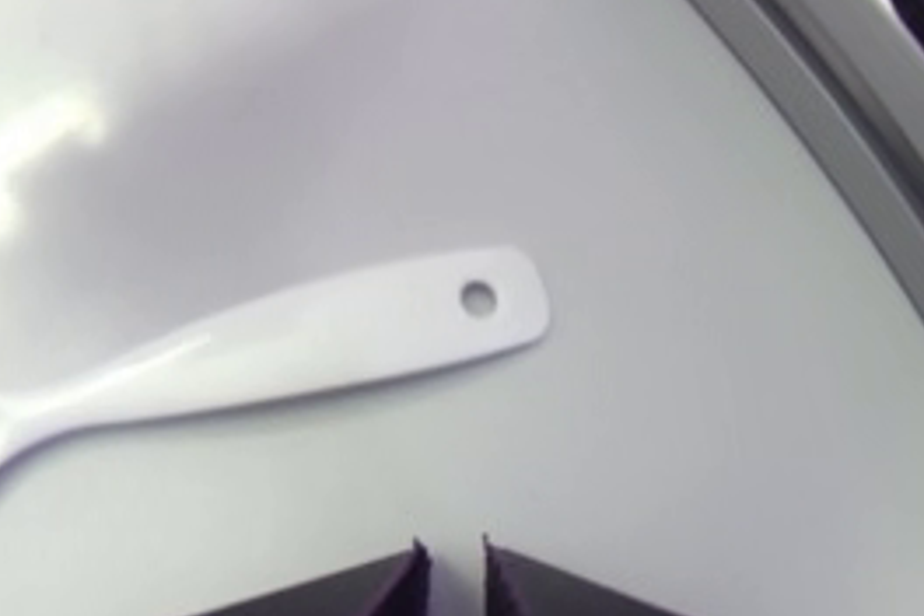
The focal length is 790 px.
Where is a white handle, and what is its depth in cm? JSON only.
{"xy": [407, 316], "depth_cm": 12.4}
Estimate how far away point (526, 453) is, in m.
0.122
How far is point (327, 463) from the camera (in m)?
0.118
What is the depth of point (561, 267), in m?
0.129
